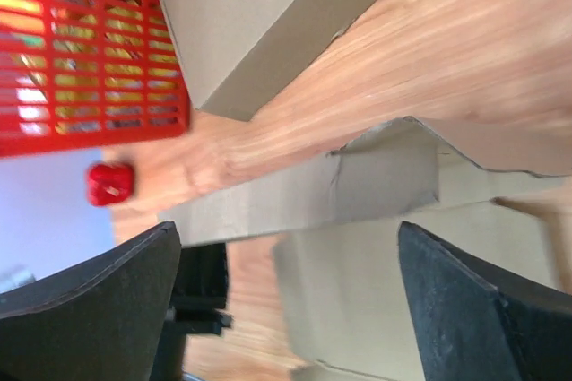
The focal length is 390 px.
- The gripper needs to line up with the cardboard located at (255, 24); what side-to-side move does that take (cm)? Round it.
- The left/right displacement of the cardboard located at (255, 24) relative to the tool tip is 2 centimetres left.
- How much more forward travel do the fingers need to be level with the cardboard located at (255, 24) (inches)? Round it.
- The along-axis distance from the fingertips to the cardboard located at (255, 24) works out to 8 inches.
